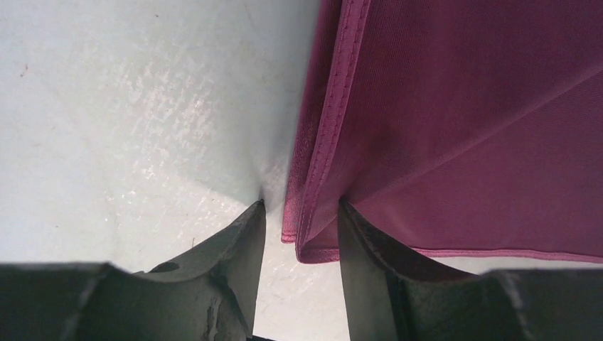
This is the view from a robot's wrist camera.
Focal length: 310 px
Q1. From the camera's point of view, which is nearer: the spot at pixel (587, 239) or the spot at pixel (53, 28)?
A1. The spot at pixel (53, 28)

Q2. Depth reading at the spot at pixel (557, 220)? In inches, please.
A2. ~7.1 inches

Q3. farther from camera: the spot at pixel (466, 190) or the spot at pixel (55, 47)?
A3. The spot at pixel (466, 190)

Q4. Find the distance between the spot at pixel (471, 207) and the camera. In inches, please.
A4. ~6.6 inches

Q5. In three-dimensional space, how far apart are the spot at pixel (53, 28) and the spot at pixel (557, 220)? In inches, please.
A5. ~10.1 inches

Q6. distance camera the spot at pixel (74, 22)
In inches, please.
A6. ~3.8 inches

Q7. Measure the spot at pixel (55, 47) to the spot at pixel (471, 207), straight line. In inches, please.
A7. ~7.8 inches

